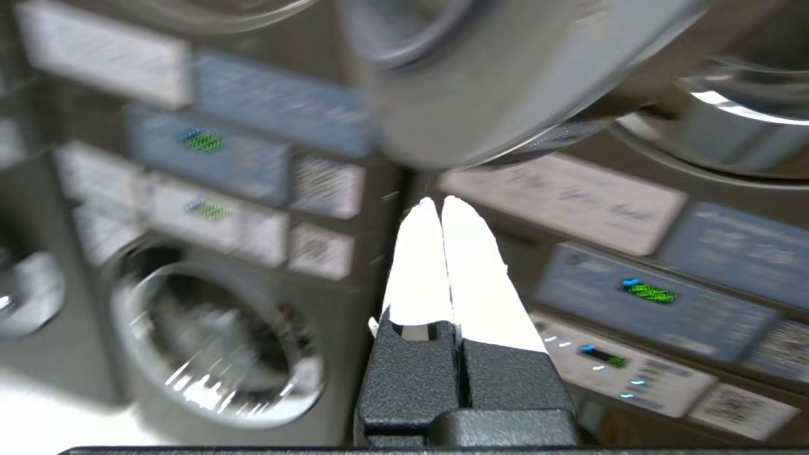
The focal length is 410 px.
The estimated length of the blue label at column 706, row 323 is 284 mm.
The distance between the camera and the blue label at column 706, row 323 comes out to 549 mm.
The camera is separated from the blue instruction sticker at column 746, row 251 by 490 mm.
